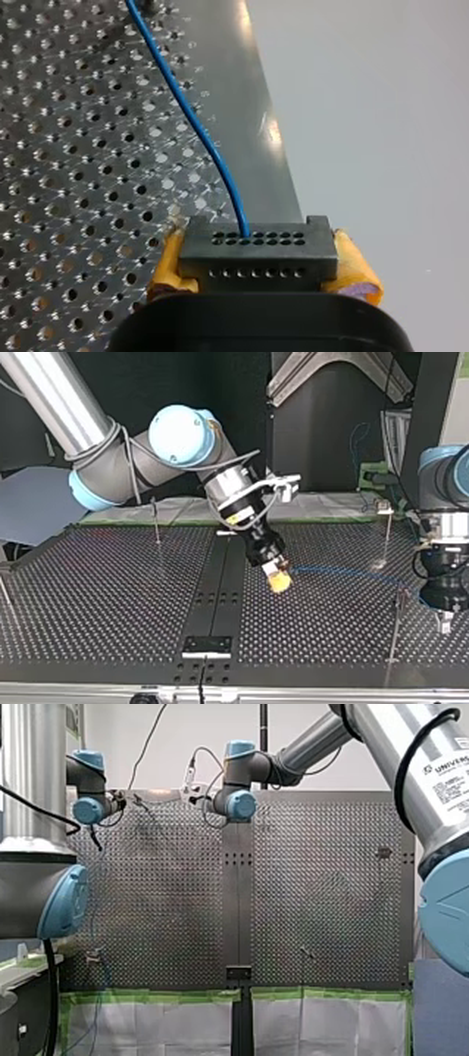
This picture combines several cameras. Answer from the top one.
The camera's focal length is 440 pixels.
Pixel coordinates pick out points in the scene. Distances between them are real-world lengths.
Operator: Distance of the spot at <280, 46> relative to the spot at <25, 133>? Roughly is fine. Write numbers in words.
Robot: two hundred three millimetres
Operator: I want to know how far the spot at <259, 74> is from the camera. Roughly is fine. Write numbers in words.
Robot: three hundred forty-seven millimetres
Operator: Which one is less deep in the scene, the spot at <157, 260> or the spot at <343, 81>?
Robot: the spot at <157, 260>
